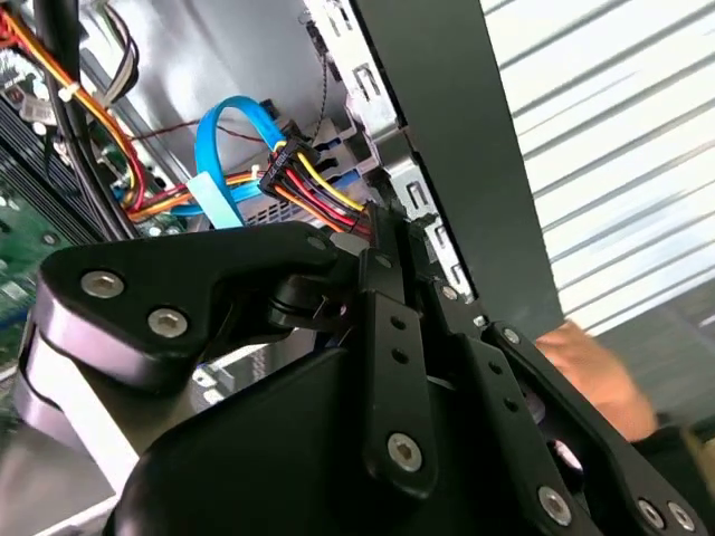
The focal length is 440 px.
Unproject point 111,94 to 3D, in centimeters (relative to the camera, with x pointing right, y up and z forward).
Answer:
(-12.5, 8.8, 22.4)

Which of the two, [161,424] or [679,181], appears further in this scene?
[679,181]

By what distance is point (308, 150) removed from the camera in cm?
16.7

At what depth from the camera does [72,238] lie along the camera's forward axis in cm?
30.5

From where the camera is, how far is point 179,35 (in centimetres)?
27.3

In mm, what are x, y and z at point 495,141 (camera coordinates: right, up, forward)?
(51, 45, 161)

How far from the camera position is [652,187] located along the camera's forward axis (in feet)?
1.334

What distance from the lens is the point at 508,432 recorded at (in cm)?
7.5

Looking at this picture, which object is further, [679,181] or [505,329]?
[679,181]

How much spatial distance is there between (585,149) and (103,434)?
15.98 inches

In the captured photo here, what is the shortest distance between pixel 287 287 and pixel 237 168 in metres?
0.241

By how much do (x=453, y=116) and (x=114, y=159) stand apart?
0.235 m

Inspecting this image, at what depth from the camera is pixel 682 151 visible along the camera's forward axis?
39.2cm

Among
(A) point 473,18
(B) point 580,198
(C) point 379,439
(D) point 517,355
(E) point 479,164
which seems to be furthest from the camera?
(B) point 580,198

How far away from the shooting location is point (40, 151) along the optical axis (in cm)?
27.1

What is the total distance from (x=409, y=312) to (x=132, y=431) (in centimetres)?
5.9

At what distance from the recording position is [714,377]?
0.967 m

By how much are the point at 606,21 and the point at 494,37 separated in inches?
3.40

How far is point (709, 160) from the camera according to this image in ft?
1.318

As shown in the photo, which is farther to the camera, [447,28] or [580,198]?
[580,198]

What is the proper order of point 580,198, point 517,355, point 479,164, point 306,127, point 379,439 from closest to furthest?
point 379,439, point 517,355, point 479,164, point 306,127, point 580,198

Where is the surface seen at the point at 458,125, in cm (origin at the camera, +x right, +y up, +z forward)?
(3.6, 4.9, 15.6)

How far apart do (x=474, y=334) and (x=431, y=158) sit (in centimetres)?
7.5
